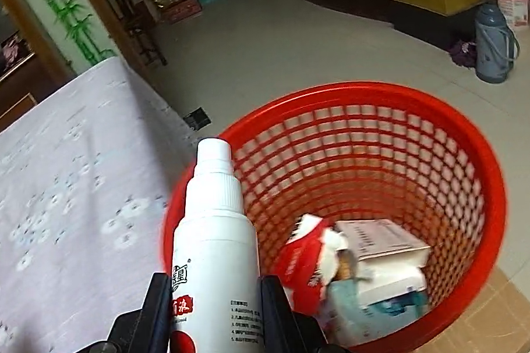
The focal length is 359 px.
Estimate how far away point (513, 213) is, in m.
0.84
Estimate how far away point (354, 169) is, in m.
0.28
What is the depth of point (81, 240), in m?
0.31
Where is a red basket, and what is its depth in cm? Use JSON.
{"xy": [336, 163], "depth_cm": 28.2}
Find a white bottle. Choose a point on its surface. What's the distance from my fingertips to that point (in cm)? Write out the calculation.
Where the fingertips would meet: at (215, 289), depth ≈ 12.9 cm
White bottle: at (216, 250), depth ≈ 11.1 cm
Ahead = object depth − fingertip depth = 11.1 − 12.9 = -1.8 cm
Right of the fingertips ≈ 0.0 cm
Down from the fingertips ≈ -1.8 cm
Distance = √(ahead² + right² + down²) = √((-1.8)² + 0.0² + (-1.8)²) = 2.5 cm
